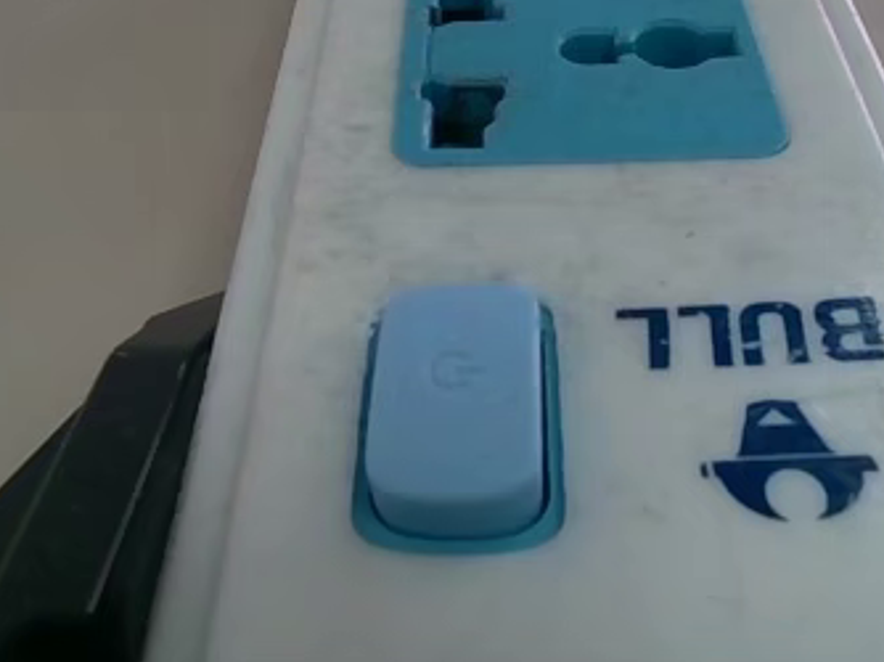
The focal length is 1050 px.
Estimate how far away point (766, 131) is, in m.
0.087
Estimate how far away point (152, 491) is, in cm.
6.6
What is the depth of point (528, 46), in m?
0.097
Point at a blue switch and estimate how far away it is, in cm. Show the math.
Pixel: (456, 417)
Opposite edges: (361, 418), (562, 418)
Span in the image = 562 − 361 = 201 px
Physical span ≈ 1.3 cm
Depth = focal length × physical span ÷ span in the image = 1050 × 1.3 ÷ 201 = 6.8 cm
